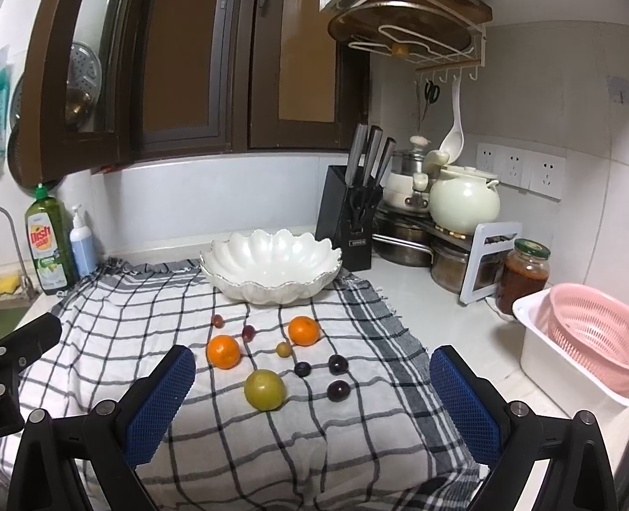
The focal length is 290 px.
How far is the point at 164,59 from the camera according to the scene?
58.2 cm

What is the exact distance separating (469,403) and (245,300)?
471 millimetres

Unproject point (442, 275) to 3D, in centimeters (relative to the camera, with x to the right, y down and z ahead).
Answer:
(27.8, 4.2, 57.5)

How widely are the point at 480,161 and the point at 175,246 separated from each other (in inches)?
30.82

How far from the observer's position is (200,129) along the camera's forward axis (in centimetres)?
70.0

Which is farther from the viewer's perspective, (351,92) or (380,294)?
(351,92)

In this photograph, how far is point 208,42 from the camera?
0.605 metres

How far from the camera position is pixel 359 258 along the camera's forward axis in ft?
2.097

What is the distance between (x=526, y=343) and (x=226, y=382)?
42.0 centimetres

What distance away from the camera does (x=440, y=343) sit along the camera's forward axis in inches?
15.93

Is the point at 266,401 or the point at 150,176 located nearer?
the point at 266,401

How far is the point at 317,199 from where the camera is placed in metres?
0.754

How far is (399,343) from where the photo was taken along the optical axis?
40.5cm

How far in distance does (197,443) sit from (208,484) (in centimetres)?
5.2

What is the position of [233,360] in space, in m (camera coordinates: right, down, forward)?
(-0.104, 0.135, 0.342)

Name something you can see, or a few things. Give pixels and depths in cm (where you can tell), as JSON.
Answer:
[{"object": "jar", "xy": [523, 277], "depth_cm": 42.4}, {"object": "white tub", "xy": [555, 360]}, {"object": "white scalloped bowl", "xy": [270, 267], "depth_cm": 62.9}, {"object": "small tan fruit", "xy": [283, 349], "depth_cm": 37.2}, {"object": "yellow-green round fruit", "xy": [265, 389], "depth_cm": 27.9}, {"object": "checked cloth", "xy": [132, 323], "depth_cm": 41.3}]

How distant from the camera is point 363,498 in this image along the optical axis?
184 millimetres

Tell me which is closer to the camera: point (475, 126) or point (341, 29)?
point (341, 29)
